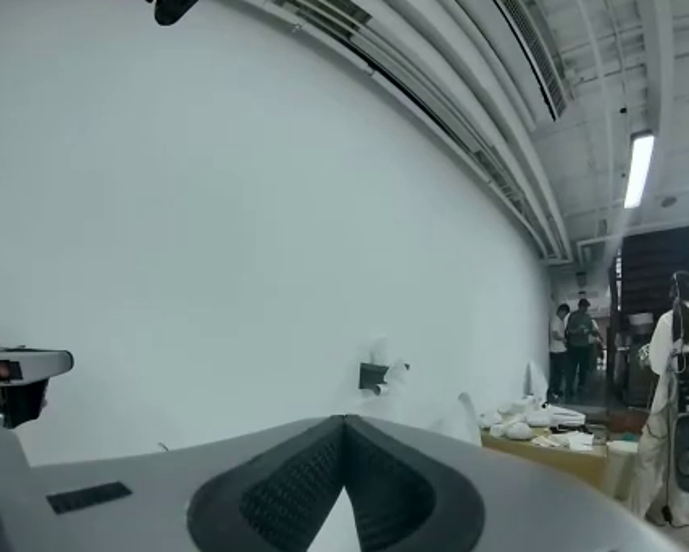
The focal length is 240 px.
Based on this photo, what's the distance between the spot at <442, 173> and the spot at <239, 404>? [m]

1.69 metres

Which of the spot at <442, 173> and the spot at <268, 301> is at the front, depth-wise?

the spot at <268, 301>

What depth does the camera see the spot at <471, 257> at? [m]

1.60 metres

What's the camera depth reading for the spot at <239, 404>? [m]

0.58 metres

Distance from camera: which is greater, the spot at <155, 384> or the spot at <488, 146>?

the spot at <488, 146>

